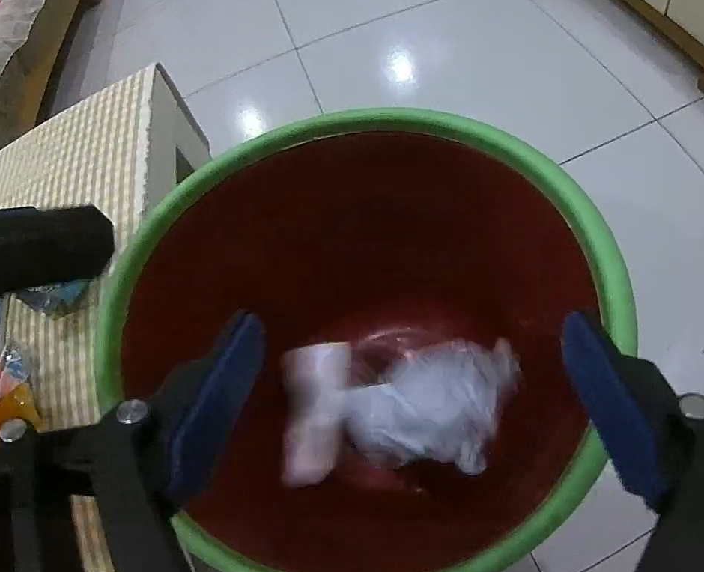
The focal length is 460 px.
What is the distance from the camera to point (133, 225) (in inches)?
11.02

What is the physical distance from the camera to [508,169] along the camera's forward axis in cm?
20.8

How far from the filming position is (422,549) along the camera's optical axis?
0.193 metres

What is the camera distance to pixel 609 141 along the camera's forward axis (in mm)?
722

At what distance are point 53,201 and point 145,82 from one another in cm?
13.1

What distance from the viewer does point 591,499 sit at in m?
0.520

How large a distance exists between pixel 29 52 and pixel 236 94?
0.677 meters

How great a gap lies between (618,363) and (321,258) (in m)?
0.244

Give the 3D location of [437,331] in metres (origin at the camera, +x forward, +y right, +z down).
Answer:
(0.341, 0.063, 0.035)

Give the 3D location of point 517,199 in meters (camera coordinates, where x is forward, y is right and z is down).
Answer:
(0.217, 0.082, -0.042)

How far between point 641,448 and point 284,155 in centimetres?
23.1

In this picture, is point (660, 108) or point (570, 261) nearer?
point (570, 261)

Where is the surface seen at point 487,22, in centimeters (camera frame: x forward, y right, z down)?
(91.9, 31.1, -61.3)

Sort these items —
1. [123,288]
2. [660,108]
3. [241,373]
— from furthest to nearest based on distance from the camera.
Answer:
1. [660,108]
2. [123,288]
3. [241,373]

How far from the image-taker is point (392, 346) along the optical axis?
344mm

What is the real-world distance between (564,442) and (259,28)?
1.248 meters

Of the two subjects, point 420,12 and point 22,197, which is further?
point 420,12

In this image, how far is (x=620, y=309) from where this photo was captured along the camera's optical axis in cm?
15.6

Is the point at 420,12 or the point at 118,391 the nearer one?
the point at 118,391

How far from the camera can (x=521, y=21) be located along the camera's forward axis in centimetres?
90.0

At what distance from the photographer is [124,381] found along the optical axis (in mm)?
203

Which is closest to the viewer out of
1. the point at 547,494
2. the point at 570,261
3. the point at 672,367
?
the point at 547,494

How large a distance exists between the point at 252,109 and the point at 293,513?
90.8cm
